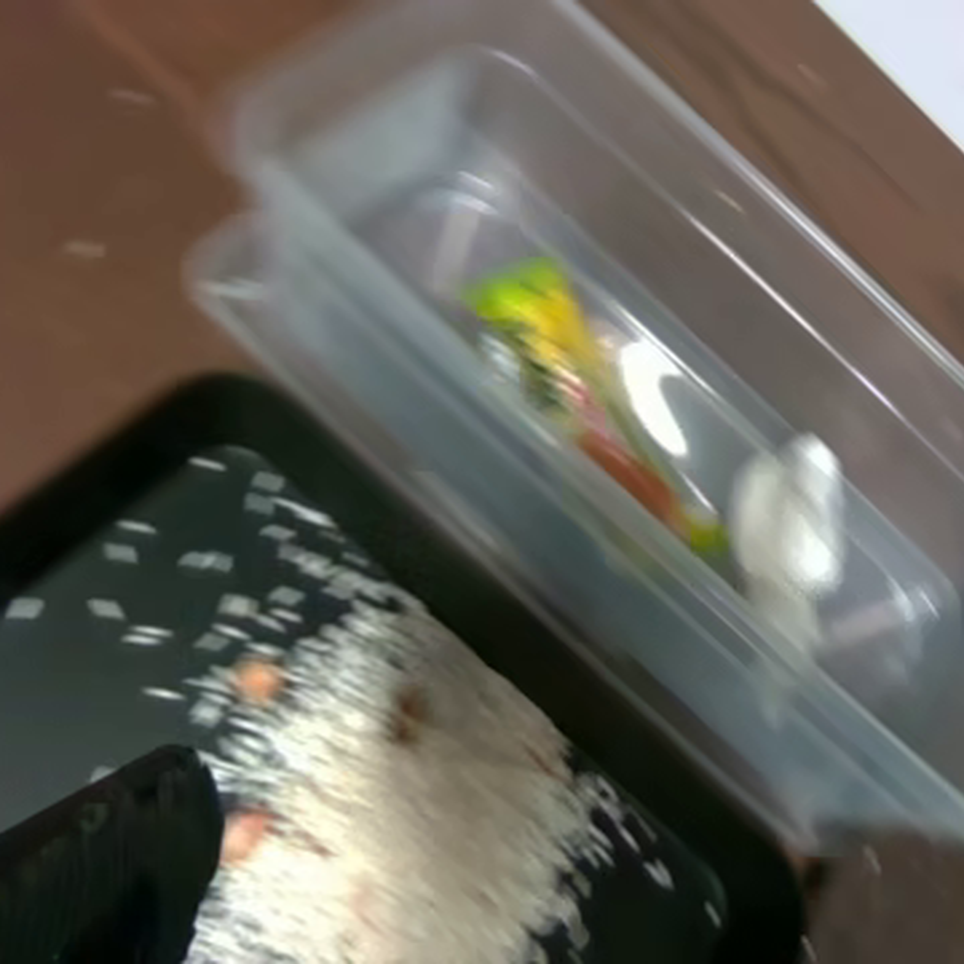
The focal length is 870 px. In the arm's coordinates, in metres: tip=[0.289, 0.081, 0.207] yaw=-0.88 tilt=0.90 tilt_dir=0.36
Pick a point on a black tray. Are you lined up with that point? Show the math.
Black tray: at (220, 411)
Going straight down, the gripper lands at: (353, 822)
Offset right in the image ≈ -0.062 m
Offset up in the image ≈ 0.132 m
Image right, in the arm's axes = (cos(yaw), sin(yaw)) = (cos(-0.88), sin(-0.88)) = (0.637, -0.771)
Image up, in the arm's axes = (-sin(yaw), cos(yaw)) = (0.771, 0.637)
Move = offset right * image right + offset up * image up = -0.062 * (0.637, -0.771) + 0.132 * (0.771, 0.637) = (0.062, 0.132) m
New position = tip + move = (0.289, 0.081) + (0.062, 0.132) = (0.351, 0.213) m
Distance to move = sqrt(0.062^2 + 0.132^2) = 0.146 m
Lined up (within 0.02 m)? 0.146 >= 0.02, so no
